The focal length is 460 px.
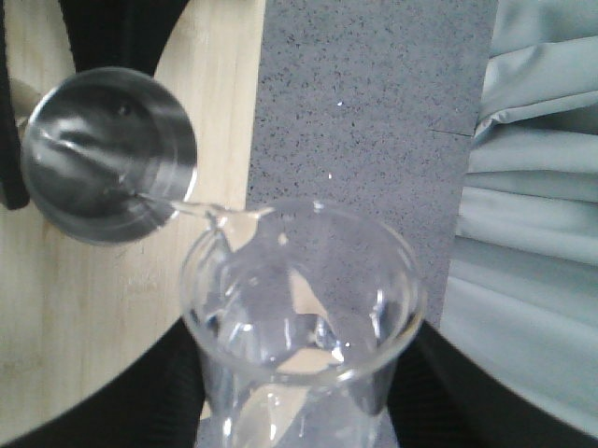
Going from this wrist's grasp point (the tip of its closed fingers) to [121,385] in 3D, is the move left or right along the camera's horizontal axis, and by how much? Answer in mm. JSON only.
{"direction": "left", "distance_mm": 31}

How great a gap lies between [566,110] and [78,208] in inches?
18.21

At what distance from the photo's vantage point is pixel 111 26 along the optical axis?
0.136 metres

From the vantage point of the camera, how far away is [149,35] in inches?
5.62

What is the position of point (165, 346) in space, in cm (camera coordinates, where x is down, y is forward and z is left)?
(2.6, 9.1, 2.7)

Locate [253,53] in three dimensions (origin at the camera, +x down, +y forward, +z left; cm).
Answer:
(-9.7, 27.8, 3.0)

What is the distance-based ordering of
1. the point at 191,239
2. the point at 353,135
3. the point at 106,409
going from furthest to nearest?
the point at 353,135, the point at 191,239, the point at 106,409

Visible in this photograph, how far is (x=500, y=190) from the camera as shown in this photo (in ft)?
1.735

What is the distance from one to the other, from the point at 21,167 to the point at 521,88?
490mm

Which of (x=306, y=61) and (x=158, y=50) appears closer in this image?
(x=158, y=50)

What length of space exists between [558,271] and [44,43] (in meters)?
0.502

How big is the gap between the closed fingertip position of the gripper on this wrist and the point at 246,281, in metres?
0.022

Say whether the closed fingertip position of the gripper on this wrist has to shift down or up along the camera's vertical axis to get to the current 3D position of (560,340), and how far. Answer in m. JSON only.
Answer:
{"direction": "down", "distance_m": 0.097}

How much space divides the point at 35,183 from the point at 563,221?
493mm

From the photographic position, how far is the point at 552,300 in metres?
0.490

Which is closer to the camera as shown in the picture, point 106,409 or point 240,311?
point 106,409

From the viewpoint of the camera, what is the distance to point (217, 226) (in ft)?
0.390

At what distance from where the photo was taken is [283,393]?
0.263ft

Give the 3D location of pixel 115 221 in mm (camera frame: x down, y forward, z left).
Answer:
(2, 138, 56)

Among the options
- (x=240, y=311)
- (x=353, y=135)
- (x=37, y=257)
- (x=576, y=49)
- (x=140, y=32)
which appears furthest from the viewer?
(x=576, y=49)

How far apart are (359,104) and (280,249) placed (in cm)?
28.2

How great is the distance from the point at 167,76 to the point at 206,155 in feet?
0.159

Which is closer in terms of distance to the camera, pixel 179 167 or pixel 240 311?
pixel 240 311

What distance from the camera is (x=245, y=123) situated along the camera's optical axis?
0.932 ft

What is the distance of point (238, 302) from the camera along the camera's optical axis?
10.7 centimetres

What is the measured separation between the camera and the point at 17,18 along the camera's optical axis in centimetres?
19.3

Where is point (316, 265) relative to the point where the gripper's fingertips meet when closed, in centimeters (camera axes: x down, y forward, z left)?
(-1.7, 1.2, -0.3)
